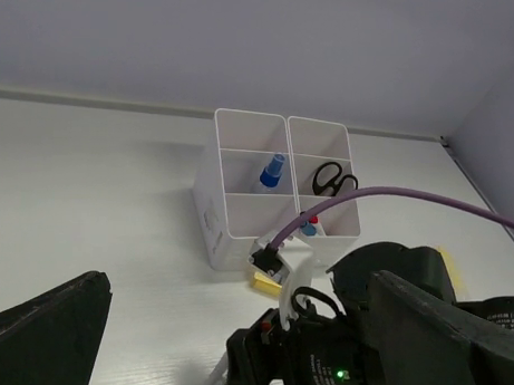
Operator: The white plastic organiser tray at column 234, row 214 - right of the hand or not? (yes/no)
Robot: no
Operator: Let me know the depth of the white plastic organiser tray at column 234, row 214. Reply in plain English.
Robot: I'd estimate 51.7cm.
